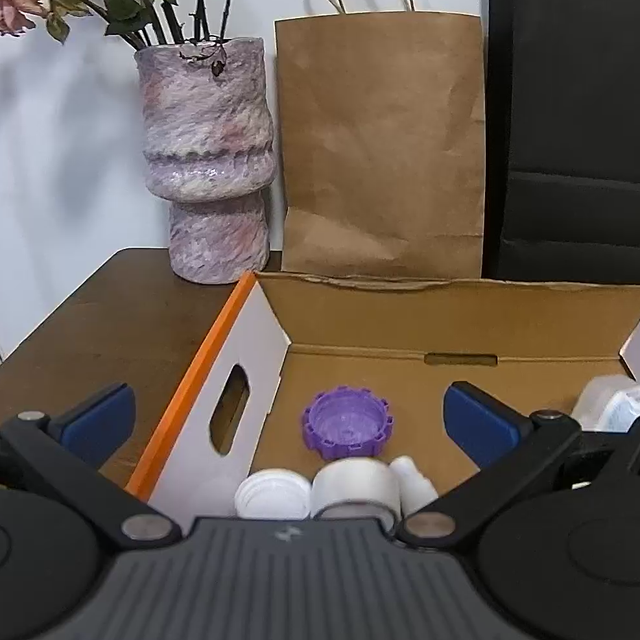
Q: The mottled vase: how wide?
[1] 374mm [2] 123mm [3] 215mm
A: [2] 123mm
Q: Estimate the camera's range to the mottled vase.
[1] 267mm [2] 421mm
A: [2] 421mm
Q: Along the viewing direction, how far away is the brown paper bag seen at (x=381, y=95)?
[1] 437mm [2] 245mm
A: [1] 437mm
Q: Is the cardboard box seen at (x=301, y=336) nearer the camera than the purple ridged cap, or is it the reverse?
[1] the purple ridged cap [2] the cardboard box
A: [1] the purple ridged cap
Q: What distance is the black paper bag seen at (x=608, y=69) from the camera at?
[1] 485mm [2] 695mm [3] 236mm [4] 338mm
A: [4] 338mm
